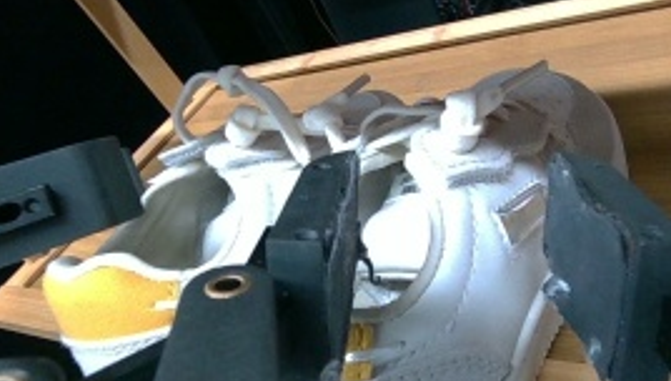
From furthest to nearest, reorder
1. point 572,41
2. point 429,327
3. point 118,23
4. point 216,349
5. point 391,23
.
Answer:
point 391,23
point 118,23
point 572,41
point 429,327
point 216,349

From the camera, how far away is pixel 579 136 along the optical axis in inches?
5.45

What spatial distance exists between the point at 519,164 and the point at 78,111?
1.276m

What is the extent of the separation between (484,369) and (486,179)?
0.034 m

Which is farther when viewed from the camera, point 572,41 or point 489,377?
point 572,41

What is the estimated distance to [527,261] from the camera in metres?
0.101

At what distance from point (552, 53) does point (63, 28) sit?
3.862ft

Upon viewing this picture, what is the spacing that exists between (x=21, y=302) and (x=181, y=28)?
1.318 m

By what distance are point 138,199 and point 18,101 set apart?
45.59 inches

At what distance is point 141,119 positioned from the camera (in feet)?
4.447

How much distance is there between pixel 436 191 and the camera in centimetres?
9.6

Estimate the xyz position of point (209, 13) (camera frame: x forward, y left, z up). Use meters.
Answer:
(1.581, 0.355, 0.506)

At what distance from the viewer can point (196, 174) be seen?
0.537 ft

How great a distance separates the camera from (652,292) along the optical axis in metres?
0.068

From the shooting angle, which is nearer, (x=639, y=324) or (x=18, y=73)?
(x=639, y=324)

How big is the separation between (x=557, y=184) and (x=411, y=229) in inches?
1.09

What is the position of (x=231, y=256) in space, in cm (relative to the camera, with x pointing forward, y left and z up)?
(15.1, 2.7, -1.7)

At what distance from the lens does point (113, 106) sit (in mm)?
1295

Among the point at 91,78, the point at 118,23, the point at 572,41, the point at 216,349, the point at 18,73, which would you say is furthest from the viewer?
the point at 91,78

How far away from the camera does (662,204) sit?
160 millimetres

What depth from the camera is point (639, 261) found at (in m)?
0.067

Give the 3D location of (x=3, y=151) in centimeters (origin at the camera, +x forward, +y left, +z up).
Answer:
(113.9, 63.8, 7.8)

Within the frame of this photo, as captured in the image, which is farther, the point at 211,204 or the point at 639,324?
the point at 211,204
